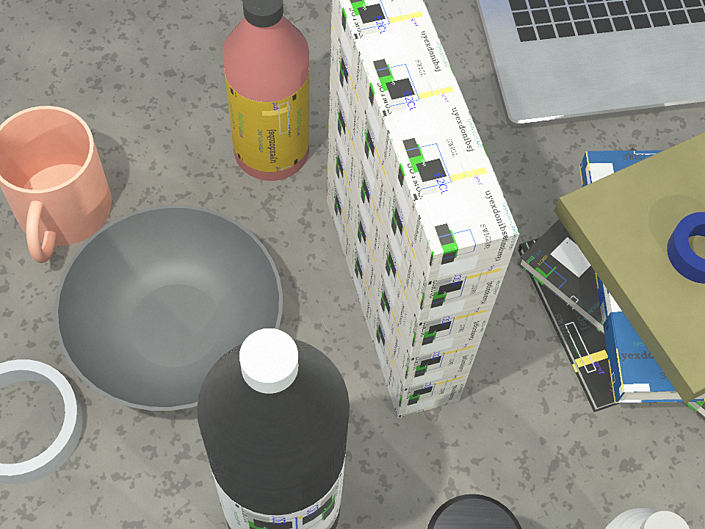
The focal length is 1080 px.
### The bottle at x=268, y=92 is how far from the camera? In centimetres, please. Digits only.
84.4

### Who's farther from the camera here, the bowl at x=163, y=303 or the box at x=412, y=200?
bowl

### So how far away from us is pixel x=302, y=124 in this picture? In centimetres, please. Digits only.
91.3

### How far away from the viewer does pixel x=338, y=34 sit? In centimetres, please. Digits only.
72.2

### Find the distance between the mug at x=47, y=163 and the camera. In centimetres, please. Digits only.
95.0

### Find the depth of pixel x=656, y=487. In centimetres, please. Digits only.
84.8

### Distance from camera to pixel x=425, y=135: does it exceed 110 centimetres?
No.

